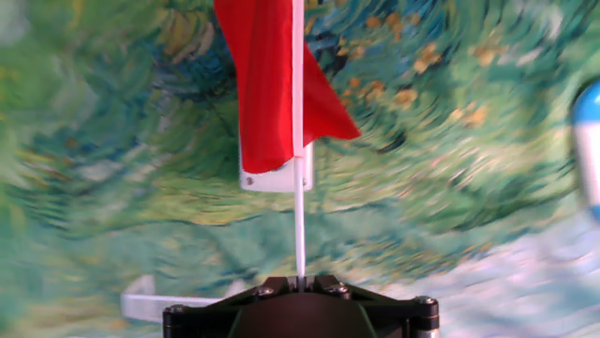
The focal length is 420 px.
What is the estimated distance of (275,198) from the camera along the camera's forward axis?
0.49 metres

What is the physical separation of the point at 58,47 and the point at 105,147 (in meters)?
0.12

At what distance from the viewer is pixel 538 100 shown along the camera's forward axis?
1.502ft

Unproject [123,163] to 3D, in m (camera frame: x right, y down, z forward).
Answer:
(-0.212, -0.013, 0.498)

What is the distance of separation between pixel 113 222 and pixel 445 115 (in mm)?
405

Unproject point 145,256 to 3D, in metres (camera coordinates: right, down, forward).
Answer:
(-0.192, 0.099, 0.515)

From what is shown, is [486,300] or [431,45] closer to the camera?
[431,45]

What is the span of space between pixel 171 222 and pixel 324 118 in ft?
0.73

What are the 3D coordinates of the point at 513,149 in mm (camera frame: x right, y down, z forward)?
(229, -28, 466)

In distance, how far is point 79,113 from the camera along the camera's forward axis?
49.1 cm

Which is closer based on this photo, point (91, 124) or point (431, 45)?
point (431, 45)

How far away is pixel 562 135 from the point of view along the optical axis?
18.03 inches

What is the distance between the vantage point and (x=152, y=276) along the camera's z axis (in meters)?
0.52

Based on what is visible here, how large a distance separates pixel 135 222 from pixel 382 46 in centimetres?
35.2

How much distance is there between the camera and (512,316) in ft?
1.61

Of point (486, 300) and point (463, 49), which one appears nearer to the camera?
point (463, 49)

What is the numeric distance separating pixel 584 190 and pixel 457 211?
13.5 centimetres

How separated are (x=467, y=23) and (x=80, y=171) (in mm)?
469

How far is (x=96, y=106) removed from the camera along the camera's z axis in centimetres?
48.9

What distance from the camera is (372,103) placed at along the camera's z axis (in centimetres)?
47.1

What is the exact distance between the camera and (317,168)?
1.592 ft
